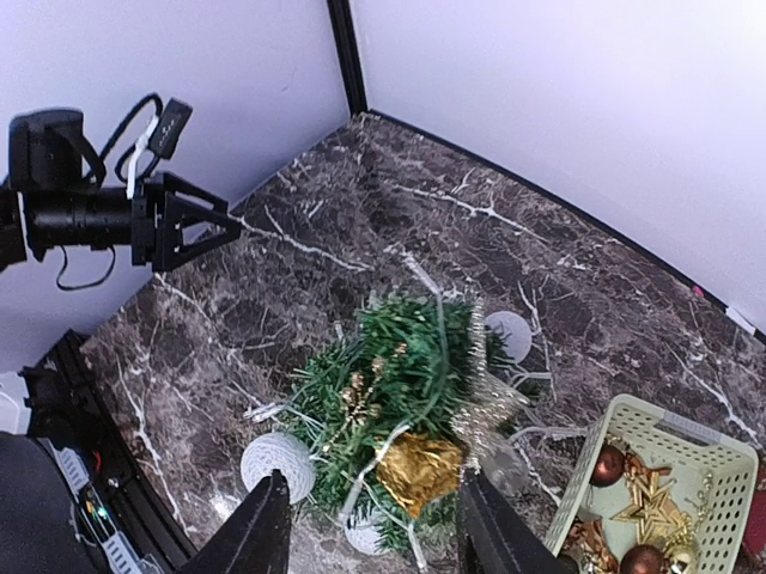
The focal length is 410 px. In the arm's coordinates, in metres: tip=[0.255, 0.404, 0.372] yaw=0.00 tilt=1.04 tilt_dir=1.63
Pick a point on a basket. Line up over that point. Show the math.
Basket: pixel (663, 437)
Going straight down, the gripper lands at: (398, 512)
Error right in the image ≈ 0.287 m
Error up in the image ≈ 0.049 m
Image right, in the arm's axes = (cos(yaw), sin(yaw)) = (cos(0.00), sin(0.00)) = (1.000, 0.000)
Image up, in the arm's axes = (-sin(yaw), cos(yaw)) = (0.000, 1.000)
Move = error right * image right + error up * image up = 0.287 * (1.000, 0.000) + 0.049 * (0.000, 1.000) = (0.287, 0.049) m
New position = tip + move = (0.255, 0.404) + (0.287, 0.049) = (0.542, 0.453) m
Length of the move = sqrt(0.287^2 + 0.049^2) = 0.291 m
Lined up already (within 0.02 m)? 0.291 >= 0.02, so no
